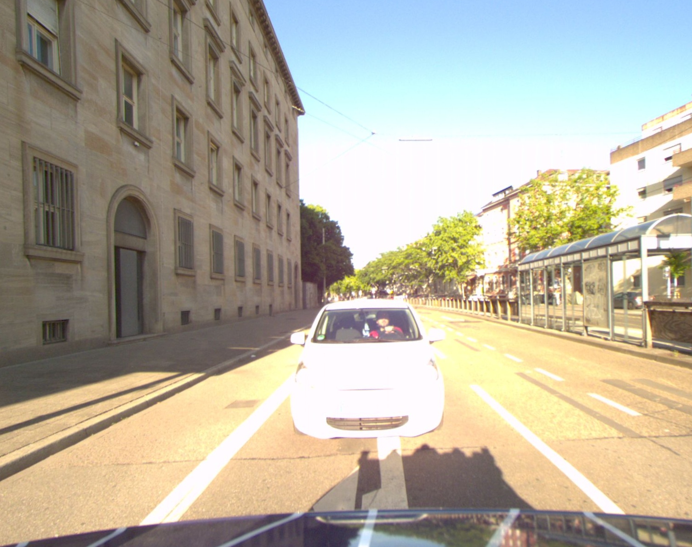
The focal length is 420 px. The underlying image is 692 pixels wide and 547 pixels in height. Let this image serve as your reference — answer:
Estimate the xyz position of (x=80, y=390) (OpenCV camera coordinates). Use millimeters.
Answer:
(-4574, 2046, 7472)

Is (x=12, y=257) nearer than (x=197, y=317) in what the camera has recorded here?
Yes

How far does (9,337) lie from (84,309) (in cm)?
224

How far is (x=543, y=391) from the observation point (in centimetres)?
650

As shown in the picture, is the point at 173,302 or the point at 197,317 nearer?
the point at 173,302

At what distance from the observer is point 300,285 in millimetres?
41316

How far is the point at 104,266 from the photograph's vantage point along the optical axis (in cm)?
1200

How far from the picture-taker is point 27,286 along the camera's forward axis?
946cm

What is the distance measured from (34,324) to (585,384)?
1126 cm

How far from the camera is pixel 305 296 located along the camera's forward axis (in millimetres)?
49054

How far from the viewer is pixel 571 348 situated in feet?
35.6

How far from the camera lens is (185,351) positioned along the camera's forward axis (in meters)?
12.3

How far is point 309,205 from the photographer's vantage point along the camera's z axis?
204ft

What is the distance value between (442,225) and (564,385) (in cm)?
6106

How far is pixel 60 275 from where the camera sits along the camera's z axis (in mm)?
10454

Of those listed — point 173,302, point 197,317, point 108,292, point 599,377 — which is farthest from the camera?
point 197,317

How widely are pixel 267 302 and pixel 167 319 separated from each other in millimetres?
13679

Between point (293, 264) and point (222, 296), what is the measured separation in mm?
17506

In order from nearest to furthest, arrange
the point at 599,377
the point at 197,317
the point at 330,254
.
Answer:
the point at 599,377, the point at 197,317, the point at 330,254

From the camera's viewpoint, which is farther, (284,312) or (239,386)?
(284,312)

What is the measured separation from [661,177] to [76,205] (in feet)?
143

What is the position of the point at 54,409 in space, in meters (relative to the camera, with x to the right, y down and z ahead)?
(-4.24, 2.00, 6.31)

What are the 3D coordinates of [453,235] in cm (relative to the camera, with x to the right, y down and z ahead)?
(1654, -571, 6333)
